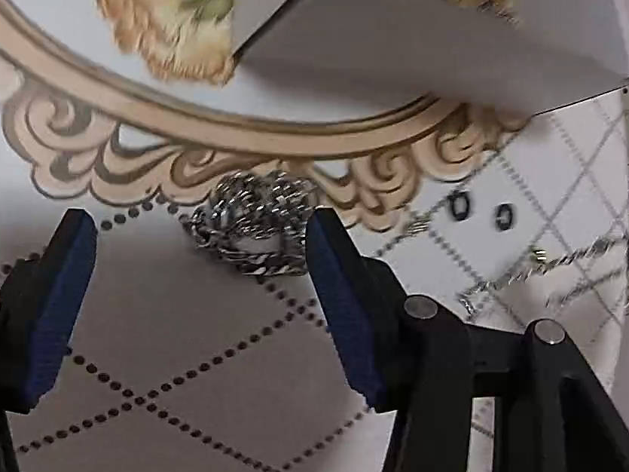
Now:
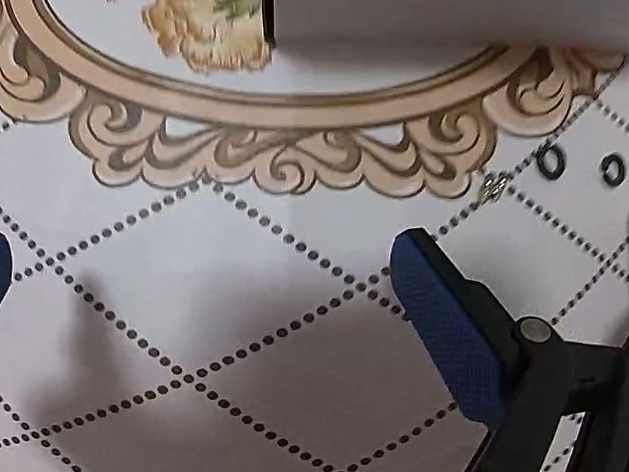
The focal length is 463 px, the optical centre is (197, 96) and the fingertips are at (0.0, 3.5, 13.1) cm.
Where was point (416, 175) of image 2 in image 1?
[353, 208]
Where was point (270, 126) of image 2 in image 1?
[229, 147]
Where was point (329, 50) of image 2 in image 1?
[288, 75]
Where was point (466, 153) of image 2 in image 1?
[395, 191]
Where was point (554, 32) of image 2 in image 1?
[483, 96]
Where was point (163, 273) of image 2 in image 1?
[113, 298]
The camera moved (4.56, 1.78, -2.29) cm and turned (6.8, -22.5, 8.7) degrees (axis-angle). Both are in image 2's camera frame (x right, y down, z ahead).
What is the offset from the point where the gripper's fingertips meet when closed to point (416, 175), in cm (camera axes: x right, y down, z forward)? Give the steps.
Match in image 1: (353, 208)
Lens distortion: large, but it mostly cancels out here
Without the rotation = (353, 208) rotated by (-6.8, 22.5, -8.7) degrees = (641, 259)
Disparity in x = 641 - 416 = 225 px
Pixels from centre = 641 - 197 = 444 px
Depth = (focal length * move right - pixels from centre * move ahead) / disparity = (463 * 4.56 - 444 * (-2.29)) / 225 = (2111.28 - (-1016.76)) / 225 = 3128.04 / 225 = 13.9 cm
Right of the camera: about 7.2 cm
Down from the camera: about 2.6 cm
Offset = (right, down, depth) - fingertips = (7.2, 2.6, 13.9) - (0.0, 3.5, 13.1) = (7.2, -0.9, 0.8) cm
Between the fingers? no
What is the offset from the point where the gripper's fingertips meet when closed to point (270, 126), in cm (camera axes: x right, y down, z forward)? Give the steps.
Match in image 1: (229, 147)
Lens distortion: small
Without the rotation = (229, 147) rotated by (-6.8, 22.5, -8.7) degrees = (443, 192)
Disparity in x = 443 - 270 = 173 px
Pixels from centre = 443 - 197 = 246 px
Depth = (focal length * move right - pixels from centre * move ahead) / disparity = (463 * 4.56 - 246 * (-2.29)) / 173 = (2111.28 - (-563.34)) / 173 = 2674.62 / 173 = 15.5 cm
Right of the camera = (x - centre x) * depth / focal length = (270 - 197) * 15.5 / 463 = 2.4 cm
Down from the camera = (y - centre y) * depth / focal length = (126 - 96) * 15.5 / 463 = 1.0 cm
Offset = (right, down, depth) - fingertips = (2.4, 1.0, 15.5) - (0.0, 3.5, 13.1) = (2.4, -2.5, 2.4) cm
Between the fingers? no
